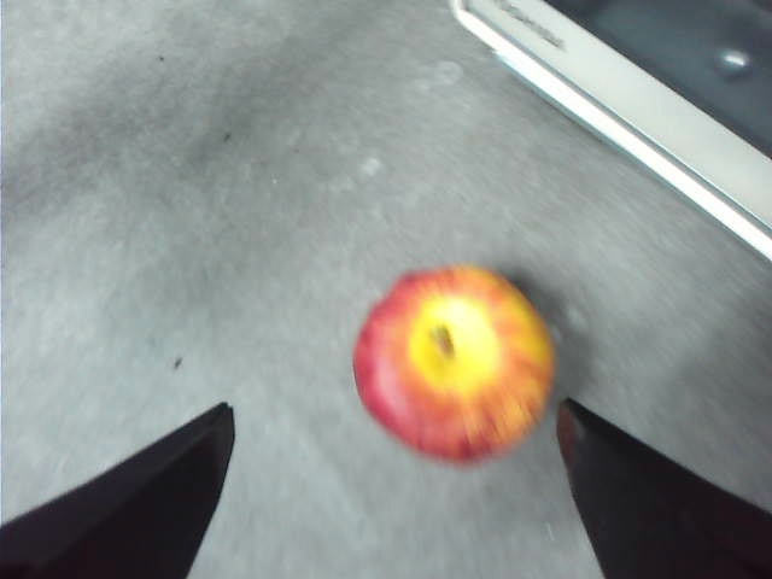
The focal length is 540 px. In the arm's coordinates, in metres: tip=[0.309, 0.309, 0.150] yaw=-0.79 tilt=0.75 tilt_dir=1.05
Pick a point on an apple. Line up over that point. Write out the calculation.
Apple: at (454, 356)
Going straight down, the gripper lands at: (439, 438)
Error right in the image ~ 0.006 m
Error up in the image ~ 0.026 m
Image right, in the arm's axes = (cos(yaw), sin(yaw)) = (cos(-0.79), sin(-0.79)) = (0.704, -0.710)
Image up, in the arm's axes = (-sin(yaw), cos(yaw)) = (0.710, 0.704)
Move = error right * image right + error up * image up = 0.006 * (0.704, -0.710) + 0.026 * (0.710, 0.704) = (0.023, 0.014) m
Target = tip + move = (0.309, 0.309) + (0.023, 0.014) = (0.332, 0.323) m
Distance to move = sqrt(0.023**2 + 0.014**2) = 0.027 m
Lined up already (within 0.02 m)? 0.027 >= 0.02, so no
